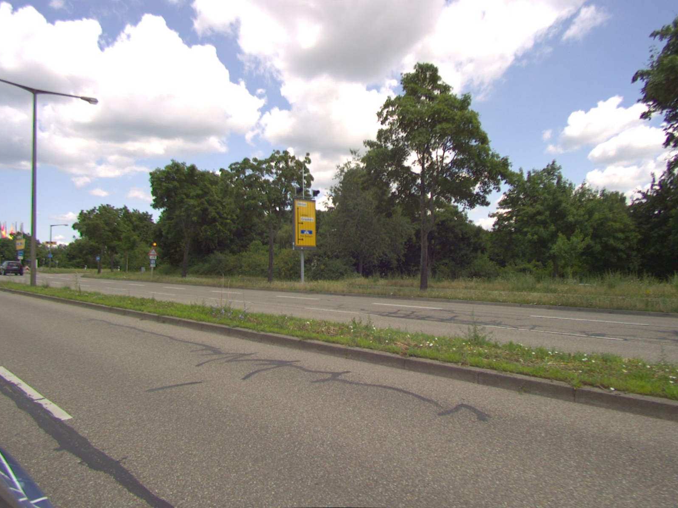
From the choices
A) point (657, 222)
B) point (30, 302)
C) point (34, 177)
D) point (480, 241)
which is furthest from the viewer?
point (480, 241)

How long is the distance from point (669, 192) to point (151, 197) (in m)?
43.7

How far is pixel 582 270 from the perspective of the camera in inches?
1667

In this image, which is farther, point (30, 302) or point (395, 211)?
point (395, 211)

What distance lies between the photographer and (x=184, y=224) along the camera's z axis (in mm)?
37747

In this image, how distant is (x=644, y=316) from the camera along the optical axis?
536 inches

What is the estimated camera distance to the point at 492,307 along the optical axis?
16.9 meters

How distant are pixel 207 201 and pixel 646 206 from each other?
36938 millimetres

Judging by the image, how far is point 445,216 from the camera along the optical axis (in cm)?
4177

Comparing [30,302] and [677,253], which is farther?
[677,253]

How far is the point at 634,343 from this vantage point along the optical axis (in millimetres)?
7837

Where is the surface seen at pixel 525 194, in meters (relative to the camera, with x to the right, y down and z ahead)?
(15.76, -4.88, 35.77)

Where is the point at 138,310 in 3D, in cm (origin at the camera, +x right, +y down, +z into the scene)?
(-539, 147, 1139)

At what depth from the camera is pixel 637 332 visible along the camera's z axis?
378 inches

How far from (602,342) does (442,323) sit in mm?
3740

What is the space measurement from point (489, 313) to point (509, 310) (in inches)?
62.2

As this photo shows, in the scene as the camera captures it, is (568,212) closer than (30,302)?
No

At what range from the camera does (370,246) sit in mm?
33243

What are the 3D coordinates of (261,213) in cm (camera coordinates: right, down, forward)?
(-489, -248, 2668)

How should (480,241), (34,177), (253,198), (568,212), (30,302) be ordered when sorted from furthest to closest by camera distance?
(480,241) → (568,212) → (253,198) → (34,177) → (30,302)

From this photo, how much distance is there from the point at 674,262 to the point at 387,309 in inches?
1244

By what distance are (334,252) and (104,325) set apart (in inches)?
962

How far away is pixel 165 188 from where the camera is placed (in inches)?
1340
